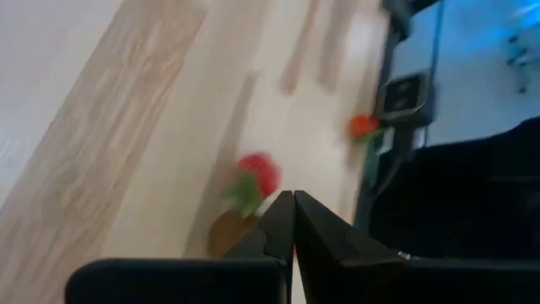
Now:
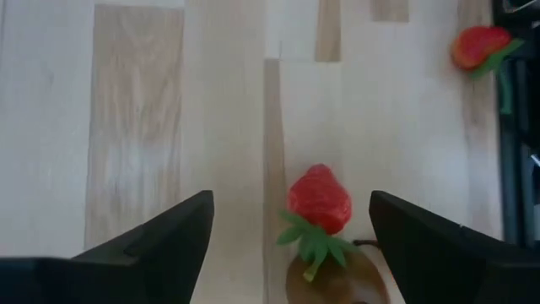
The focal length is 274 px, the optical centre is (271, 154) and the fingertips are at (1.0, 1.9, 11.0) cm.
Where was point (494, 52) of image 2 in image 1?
[369, 132]
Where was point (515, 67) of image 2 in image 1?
[376, 150]
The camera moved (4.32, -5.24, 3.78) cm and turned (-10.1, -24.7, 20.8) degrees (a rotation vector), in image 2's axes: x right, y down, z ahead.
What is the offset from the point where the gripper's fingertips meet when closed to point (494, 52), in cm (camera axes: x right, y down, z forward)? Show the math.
In image 1: (369, 132)
Lens distortion: small
Corrected for the turn = (369, 132) rotated by (10.1, 24.7, -20.8) degrees = (514, -5)
Parallax in y = -5 - 52 = -57 px
Pixels from centre = -5 - 154 = -159 px
Depth = (focal length * move down - pixels from centre * move ahead) / parallax = (274 * (-5.24) - (-159) * 3.78) / (-57) = (-1435.76 - (-601.02)) / (-57) = -834.74 / (-57) = 14.6 cm
Right of the camera = (x - centre x) * depth / focal length = (494 - 271) * 14.6 / 274 = 11.9 cm
Down from the camera = (y - centre y) * depth / focal length = (52 - 154) * 14.6 / 274 = -5.4 cm
Offset = (right, down, depth) - fingertips = (11.9, -5.4, 14.6) - (1.0, 1.9, 11.0) = (10.9, -7.3, 3.6) cm
Would the fingertips close on that exact spot? no
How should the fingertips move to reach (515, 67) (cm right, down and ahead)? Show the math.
In image 1: (376, 150)
Lens distortion: small
Corrected for the turn = (376, 150) rotated by (10.1, 24.7, -20.8) degrees = (533, 13)
Parallax in y = 13 - 67 = -54 px
Pixels from centre = 13 - 154 = -141 px
Depth = (focal length * move down - pixels from centre * move ahead) / parallax = (274 * (-5.24) - (-141) * 3.78) / (-54) = (-1435.76 - (-532.98)) / (-54) = -902.78 / (-54) = 16.7 cm
Right of the camera ≈ 15.1 cm
Down from the camera ≈ -5.4 cm
Offset = (right, down, depth) - fingertips = (15.1, -5.4, 16.7) - (1.0, 1.9, 11.0) = (14.1, -7.3, 5.7) cm
Would the fingertips close on that exact spot? no
